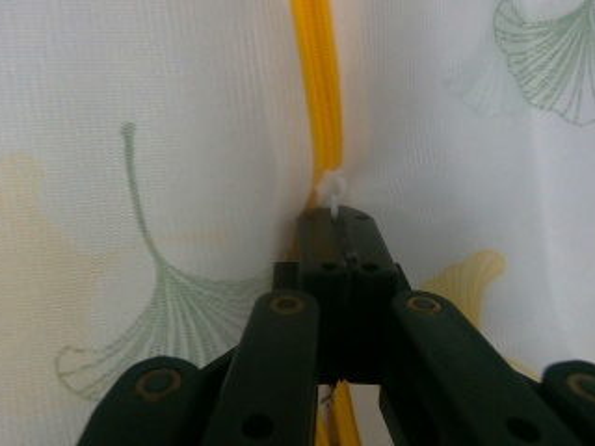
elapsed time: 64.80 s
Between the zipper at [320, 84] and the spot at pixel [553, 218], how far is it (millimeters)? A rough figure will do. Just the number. 89
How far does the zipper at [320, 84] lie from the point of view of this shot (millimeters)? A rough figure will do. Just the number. 98
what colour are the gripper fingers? Black
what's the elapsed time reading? 64.80 s
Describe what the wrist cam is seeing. A black gripper is closed over a yellow zipper running down a piece of white fabric. The fabric is printed with green and yellow ginkgo-style leaves. A small whitish bit shows right at the gripper tips.
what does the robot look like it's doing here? Working a zipper, likely pulling its slider
